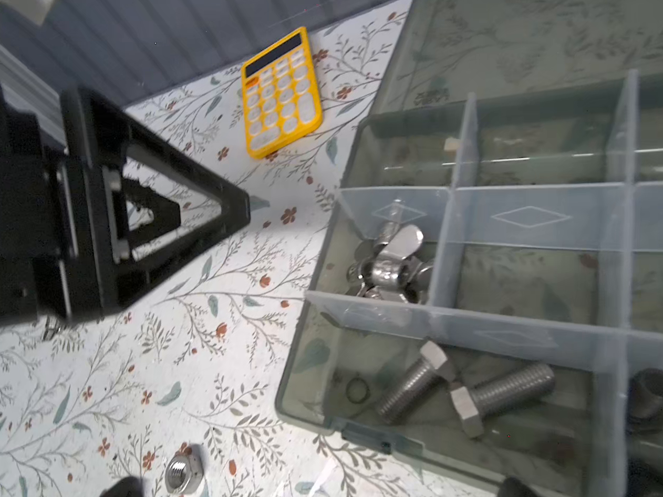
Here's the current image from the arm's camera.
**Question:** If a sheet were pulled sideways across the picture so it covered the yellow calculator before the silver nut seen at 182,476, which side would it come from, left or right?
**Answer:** right

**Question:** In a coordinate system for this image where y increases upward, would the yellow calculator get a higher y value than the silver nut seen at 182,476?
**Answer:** yes

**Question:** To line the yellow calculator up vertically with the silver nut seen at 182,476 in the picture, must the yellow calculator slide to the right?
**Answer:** no

